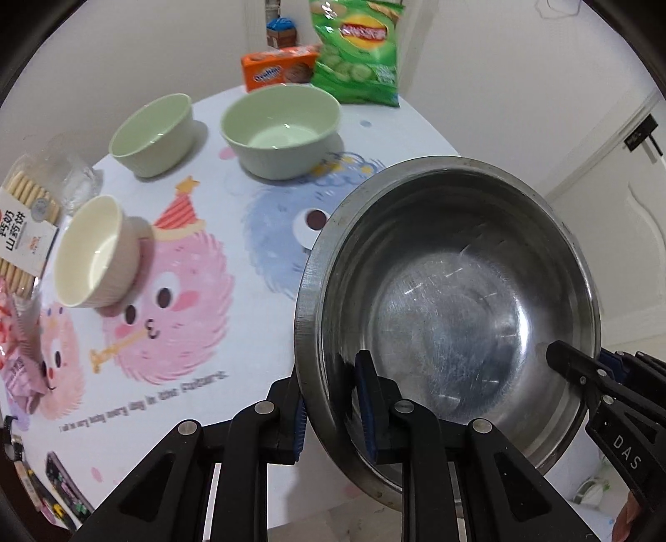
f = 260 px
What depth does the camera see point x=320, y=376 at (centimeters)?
9
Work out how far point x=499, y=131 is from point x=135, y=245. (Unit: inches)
46
